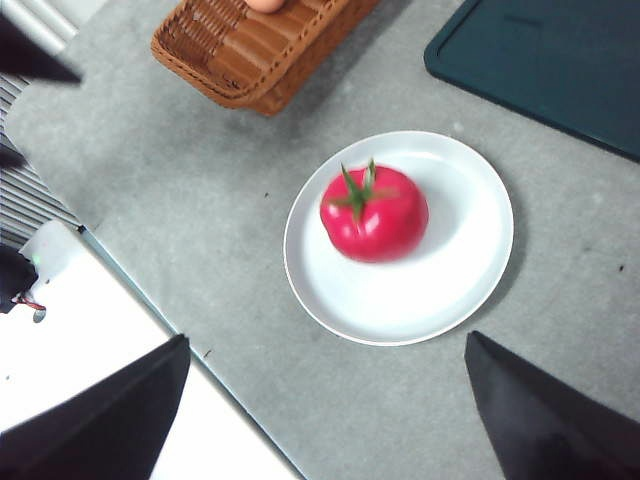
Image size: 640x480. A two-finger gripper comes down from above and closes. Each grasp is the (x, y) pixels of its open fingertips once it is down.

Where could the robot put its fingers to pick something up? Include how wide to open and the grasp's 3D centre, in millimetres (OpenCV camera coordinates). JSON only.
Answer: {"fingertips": [[326, 247], [424, 185]], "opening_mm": 90, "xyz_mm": [36, -17, 350]}

